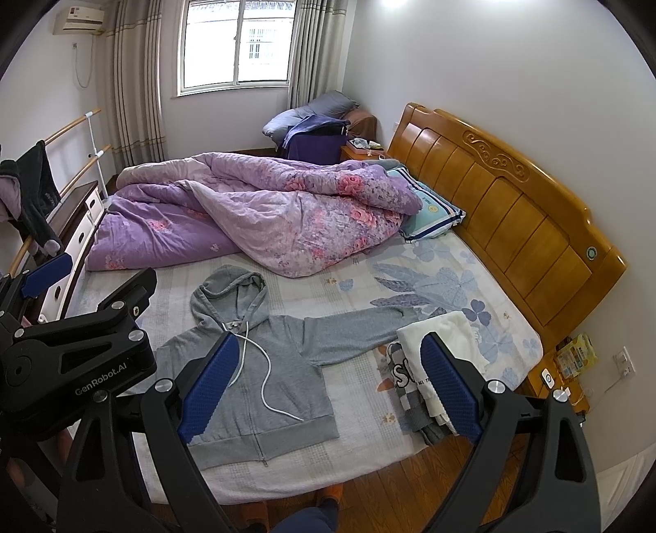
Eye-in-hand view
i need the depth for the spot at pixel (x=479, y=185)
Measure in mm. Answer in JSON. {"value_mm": 1171}
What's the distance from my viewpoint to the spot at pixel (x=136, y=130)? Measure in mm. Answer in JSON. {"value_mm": 2149}
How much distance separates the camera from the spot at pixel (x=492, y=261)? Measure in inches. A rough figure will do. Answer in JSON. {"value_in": 45}
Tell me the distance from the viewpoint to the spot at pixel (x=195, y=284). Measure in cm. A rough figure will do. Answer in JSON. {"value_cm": 91}
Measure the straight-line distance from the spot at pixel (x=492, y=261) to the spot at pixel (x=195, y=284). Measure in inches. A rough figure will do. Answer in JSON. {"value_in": 56}
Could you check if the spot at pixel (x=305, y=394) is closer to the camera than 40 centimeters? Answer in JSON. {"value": false}
